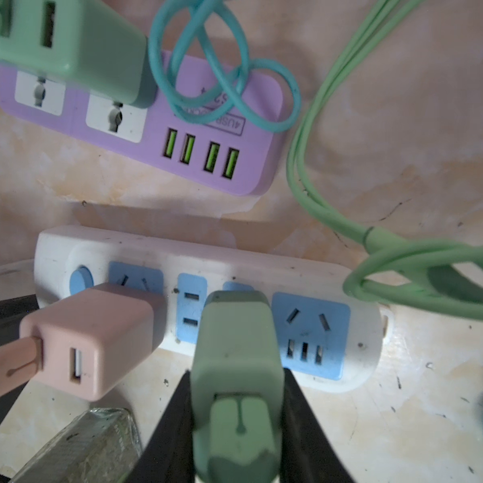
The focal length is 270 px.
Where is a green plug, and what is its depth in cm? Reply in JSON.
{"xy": [233, 331], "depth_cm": 8.6}
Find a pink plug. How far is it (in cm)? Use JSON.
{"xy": [96, 339], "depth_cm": 10.4}
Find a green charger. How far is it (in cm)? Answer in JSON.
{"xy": [78, 46], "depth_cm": 8.4}
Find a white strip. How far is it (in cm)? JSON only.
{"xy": [359, 322], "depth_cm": 11.7}
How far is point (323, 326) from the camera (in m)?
0.119
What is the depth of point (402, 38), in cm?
12.3
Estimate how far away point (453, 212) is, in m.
0.125
